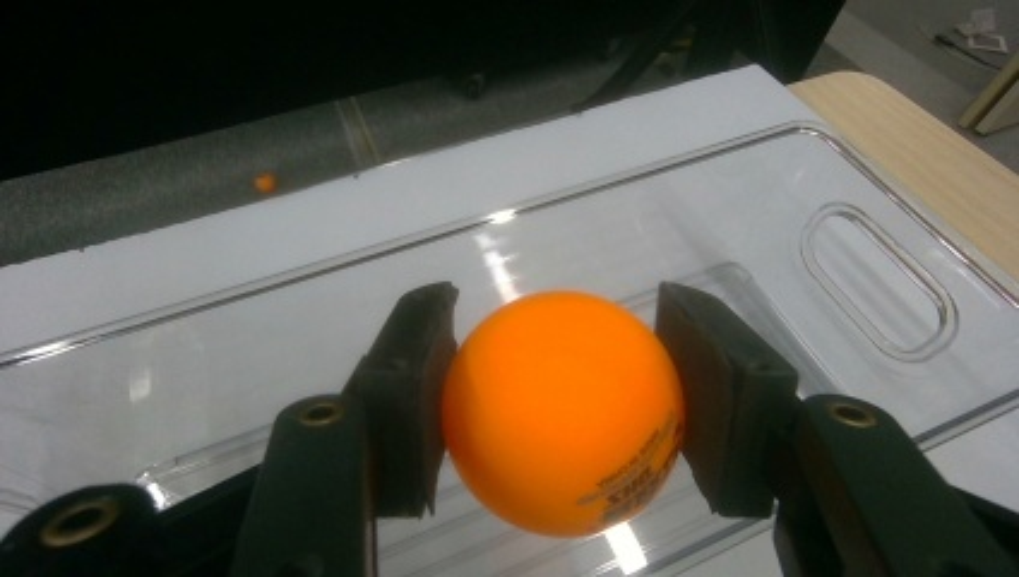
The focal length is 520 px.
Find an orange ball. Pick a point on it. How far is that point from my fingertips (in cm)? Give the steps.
Where the fingertips would meet: at (549, 318), depth ≈ 11.2 cm
Orange ball: at (561, 409), depth ≈ 7.6 cm
Ahead = object depth - fingertip depth = 7.6 - 11.2 = -3.6 cm
Right of the fingertips ≈ -0.1 cm
Down from the fingertips ≈ 1.1 cm
Total distance = sqrt(ahead^2 + right^2 + down^2) = sqrt((-3.6)^2 + (-0.1)^2 + 1.1^2) = 3.8 cm
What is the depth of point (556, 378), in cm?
7.9
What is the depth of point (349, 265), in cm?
14.3
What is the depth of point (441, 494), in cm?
17.4
